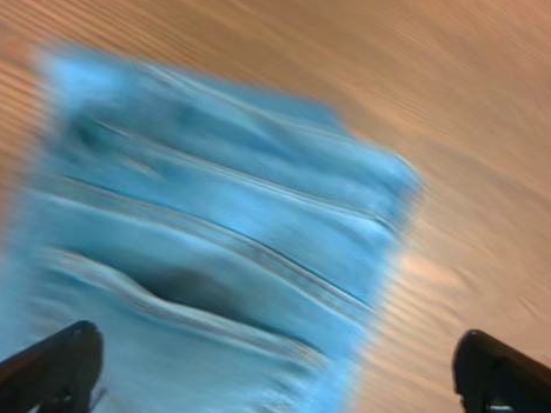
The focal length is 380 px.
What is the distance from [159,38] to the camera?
258 millimetres

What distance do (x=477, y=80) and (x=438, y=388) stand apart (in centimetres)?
23.3

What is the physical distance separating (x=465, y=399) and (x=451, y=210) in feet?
0.70

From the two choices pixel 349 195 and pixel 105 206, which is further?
pixel 349 195

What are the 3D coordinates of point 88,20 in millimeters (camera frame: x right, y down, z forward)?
(-122, -122, 251)

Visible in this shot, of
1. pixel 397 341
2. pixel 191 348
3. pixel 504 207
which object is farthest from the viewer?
pixel 504 207

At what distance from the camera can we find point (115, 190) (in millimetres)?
243

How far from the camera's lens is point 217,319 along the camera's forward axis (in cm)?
24.5

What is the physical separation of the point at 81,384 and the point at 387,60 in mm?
278

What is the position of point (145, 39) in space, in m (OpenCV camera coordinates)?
(-0.087, -0.112, 0.256)

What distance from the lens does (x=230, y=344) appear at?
0.24 meters

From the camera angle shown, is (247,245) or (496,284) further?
(496,284)

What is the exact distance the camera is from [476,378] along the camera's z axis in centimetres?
8.5

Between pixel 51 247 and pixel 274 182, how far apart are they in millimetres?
145

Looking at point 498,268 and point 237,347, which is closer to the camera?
point 237,347

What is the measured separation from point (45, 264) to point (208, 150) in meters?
0.12

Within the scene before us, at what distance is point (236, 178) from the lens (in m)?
0.26

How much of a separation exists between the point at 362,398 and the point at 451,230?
5.30 inches

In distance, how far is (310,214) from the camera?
0.26m

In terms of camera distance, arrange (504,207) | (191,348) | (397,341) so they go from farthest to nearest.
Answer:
(504,207)
(397,341)
(191,348)

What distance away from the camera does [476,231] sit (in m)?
0.28

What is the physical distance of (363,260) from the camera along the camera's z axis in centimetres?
26.5

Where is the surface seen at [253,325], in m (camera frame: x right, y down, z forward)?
(-0.014, 0.077, 0.248)
